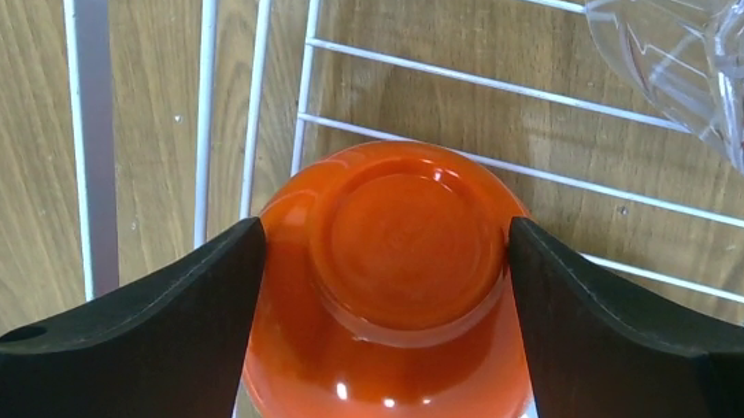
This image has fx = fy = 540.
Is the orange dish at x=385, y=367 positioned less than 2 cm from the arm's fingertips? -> No
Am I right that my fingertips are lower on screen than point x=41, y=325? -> No
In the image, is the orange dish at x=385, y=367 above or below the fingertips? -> Below
